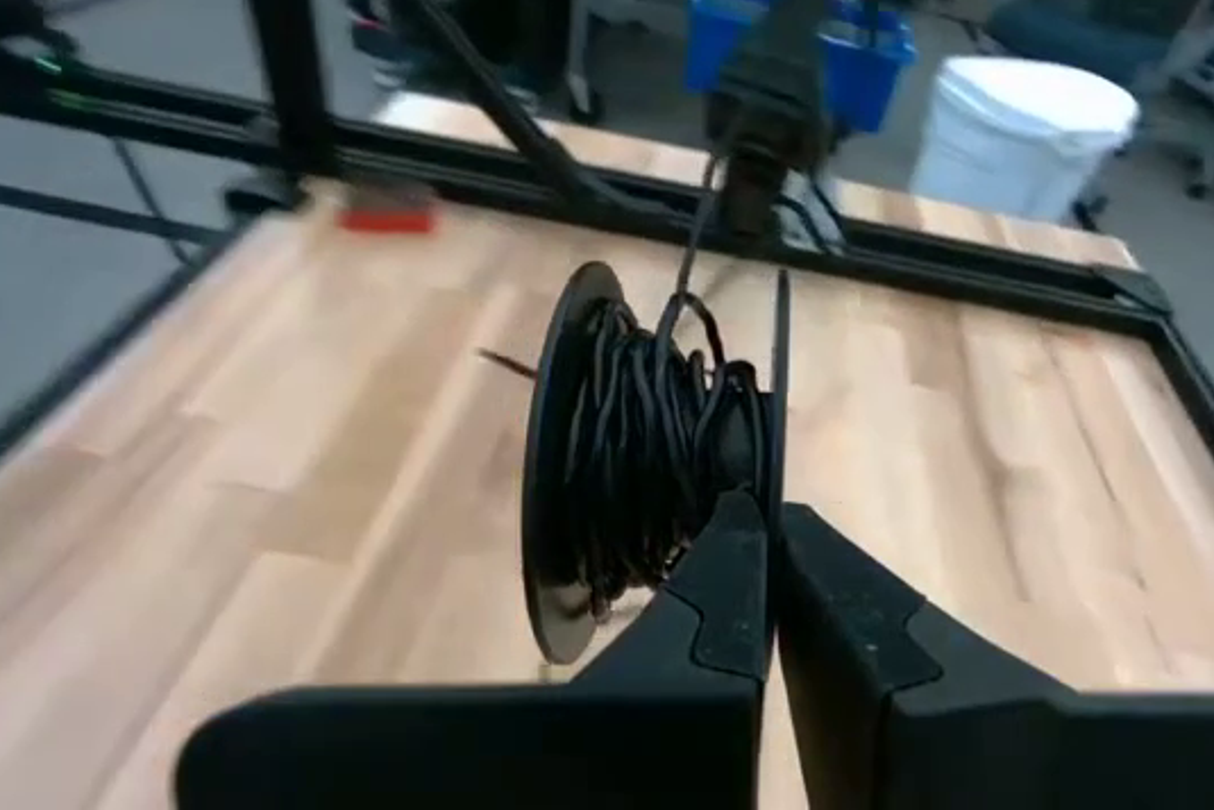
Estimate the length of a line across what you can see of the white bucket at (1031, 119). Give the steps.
Physical span ≈ 38.2 cm
Edges: (928, 116), (1103, 156)
Span in pixels = √((1103 − 928)² + (156 − 116)²) = 180 px
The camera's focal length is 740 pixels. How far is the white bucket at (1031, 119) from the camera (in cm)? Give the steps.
Depth = focal length × physical span / span in pixels = 740 × 38.2 / 180 = 157.0 cm
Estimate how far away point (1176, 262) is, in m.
2.457
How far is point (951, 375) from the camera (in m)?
0.545
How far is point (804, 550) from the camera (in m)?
0.086
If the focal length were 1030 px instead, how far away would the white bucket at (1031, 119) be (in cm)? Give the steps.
Depth = focal length × physical span / span in pixels = 1030 × 38.2 / 180 = 218.6 cm
